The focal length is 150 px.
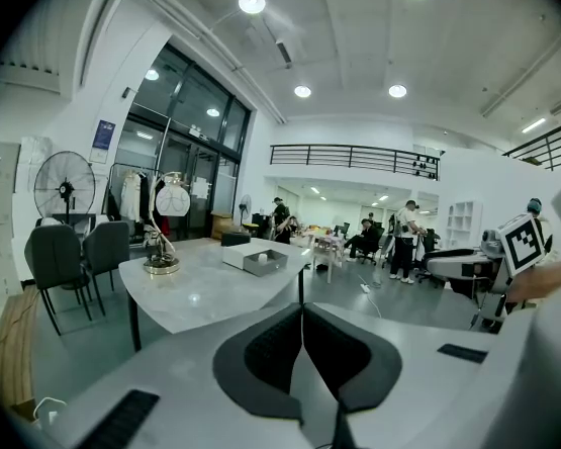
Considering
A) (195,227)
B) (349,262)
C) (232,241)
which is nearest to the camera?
(232,241)

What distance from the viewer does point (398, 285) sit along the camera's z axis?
7.182ft

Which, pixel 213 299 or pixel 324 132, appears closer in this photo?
pixel 213 299

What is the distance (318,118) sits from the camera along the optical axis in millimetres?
5161

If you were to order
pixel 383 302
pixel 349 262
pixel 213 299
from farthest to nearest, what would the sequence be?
pixel 349 262, pixel 383 302, pixel 213 299

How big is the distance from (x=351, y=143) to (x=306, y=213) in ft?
12.662

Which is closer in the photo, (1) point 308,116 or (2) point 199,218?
(2) point 199,218

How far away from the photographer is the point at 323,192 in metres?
6.667

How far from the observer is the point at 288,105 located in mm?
4861

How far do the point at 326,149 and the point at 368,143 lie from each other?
1.464m

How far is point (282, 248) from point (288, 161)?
5.112 metres

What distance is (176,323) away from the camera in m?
0.306

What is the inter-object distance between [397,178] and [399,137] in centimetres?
162.6

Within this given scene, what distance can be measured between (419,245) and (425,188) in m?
1.935

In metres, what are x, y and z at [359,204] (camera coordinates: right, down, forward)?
(3.624, -0.942, 6.492)

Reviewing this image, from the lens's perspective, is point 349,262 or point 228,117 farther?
point 228,117

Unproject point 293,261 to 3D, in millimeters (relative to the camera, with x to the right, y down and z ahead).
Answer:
(80, 231, 935)

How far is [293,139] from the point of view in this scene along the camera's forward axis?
18.190 ft

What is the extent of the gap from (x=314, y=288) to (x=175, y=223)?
11.188 ft

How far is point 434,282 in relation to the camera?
219.7 cm

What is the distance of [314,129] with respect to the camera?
520.2 cm

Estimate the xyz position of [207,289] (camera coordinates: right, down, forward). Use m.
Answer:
(-0.257, 0.224, 0.490)

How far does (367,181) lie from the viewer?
14.199 ft
